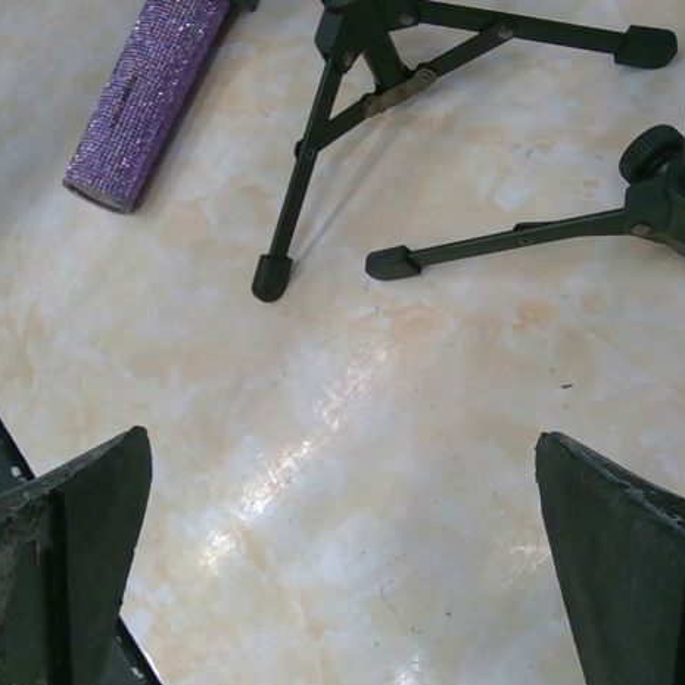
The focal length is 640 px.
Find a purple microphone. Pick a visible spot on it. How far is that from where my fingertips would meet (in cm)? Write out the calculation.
Where the fingertips would meet: at (342, 446), depth ~ 14.9 cm
Purple microphone: at (174, 33), depth ~ 33.8 cm
Ahead = object depth - fingertip depth = 33.8 - 14.9 = 18.9 cm
Right of the fingertips ~ -9.5 cm
Down from the fingertips ~ -19.4 cm
Straight-line distance = sqrt(ahead**2 + right**2 + down**2) = sqrt(18.9**2 + (-9.5)**2 + (-19.4)**2) = 28.7 cm
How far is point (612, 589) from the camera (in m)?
0.106
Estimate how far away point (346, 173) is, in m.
0.301
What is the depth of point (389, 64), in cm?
27.1
